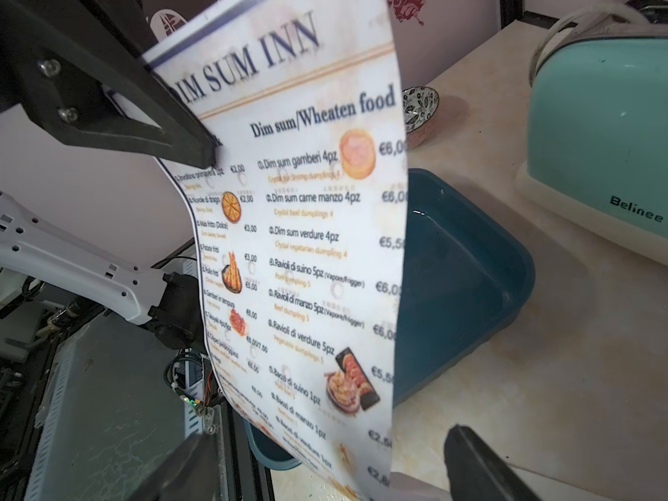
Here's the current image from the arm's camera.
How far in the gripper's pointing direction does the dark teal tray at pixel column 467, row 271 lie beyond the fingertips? 0.304 m
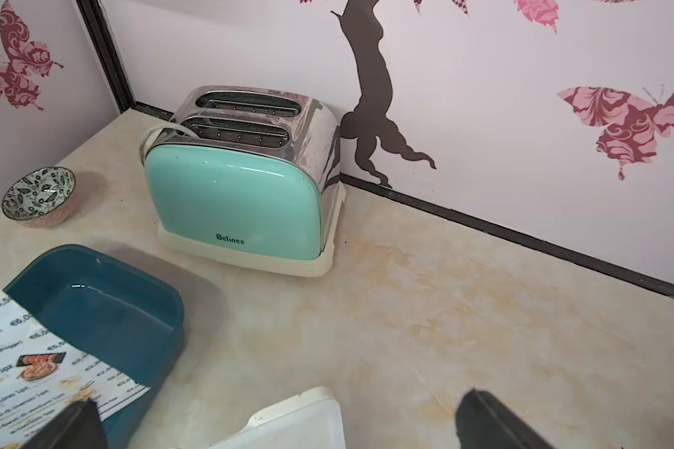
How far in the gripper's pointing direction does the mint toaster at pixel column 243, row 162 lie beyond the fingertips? 0.372 m
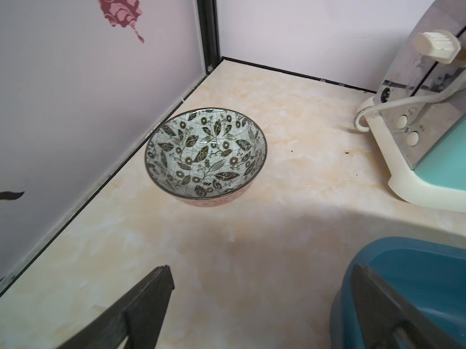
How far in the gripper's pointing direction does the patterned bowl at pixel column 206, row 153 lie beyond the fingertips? 0.162 m
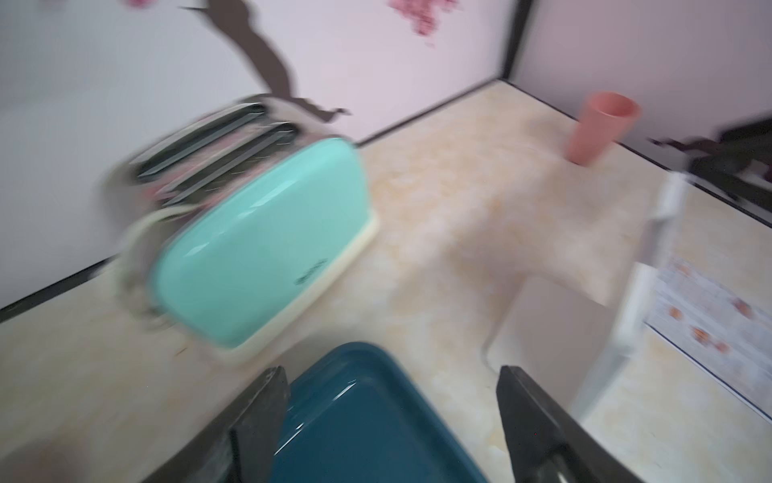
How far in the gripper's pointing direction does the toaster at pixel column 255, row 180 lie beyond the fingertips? 0.185 m
